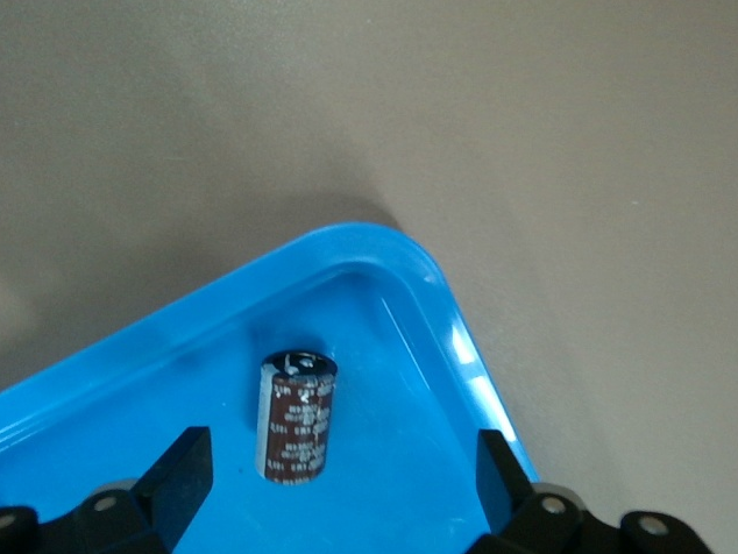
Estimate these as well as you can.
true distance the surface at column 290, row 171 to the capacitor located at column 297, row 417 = 9.5 centimeters.
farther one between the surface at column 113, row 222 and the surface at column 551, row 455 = The surface at column 551, row 455.
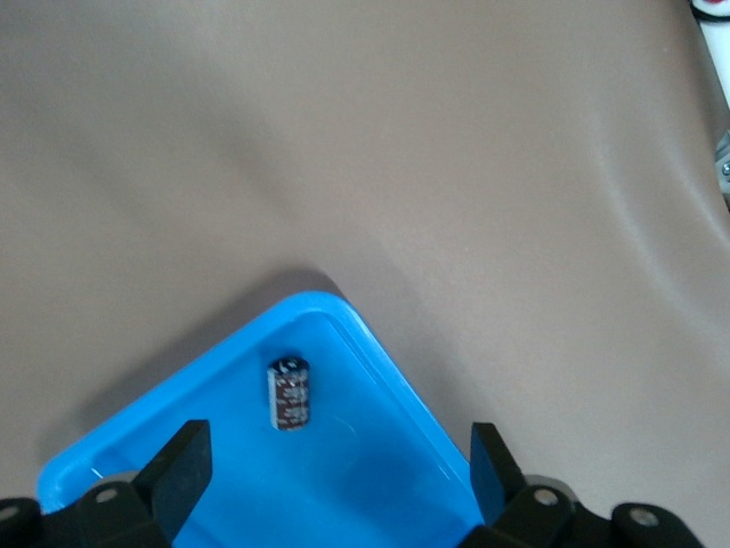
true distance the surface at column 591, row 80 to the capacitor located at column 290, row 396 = 31.4 centimeters.
